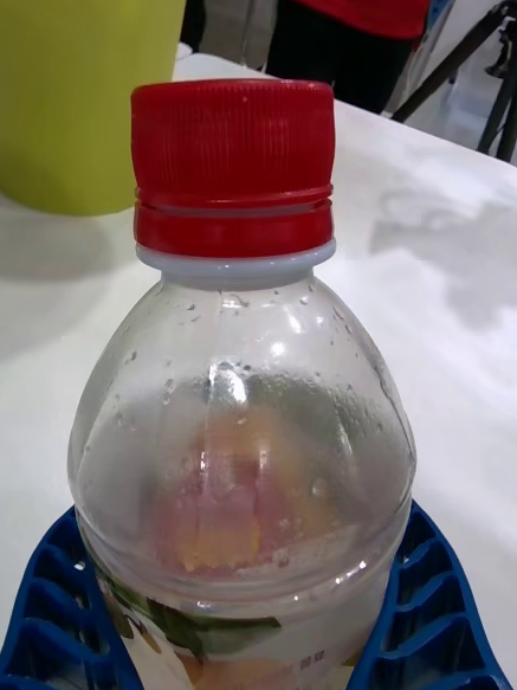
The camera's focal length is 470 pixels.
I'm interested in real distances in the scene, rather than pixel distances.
dist the point at [27, 39] to the point at [102, 139]: 0.08 meters
dist the point at [334, 195] to the point at [478, 129]: 2.17 meters
dist the point at [516, 652] to the point at [88, 318]: 0.33 meters
estimated depth of the point at [334, 195]: 0.55 meters
the point at [478, 129] depth estimate: 2.27 meters
lens-to-point at [516, 652] distance: 0.25 meters
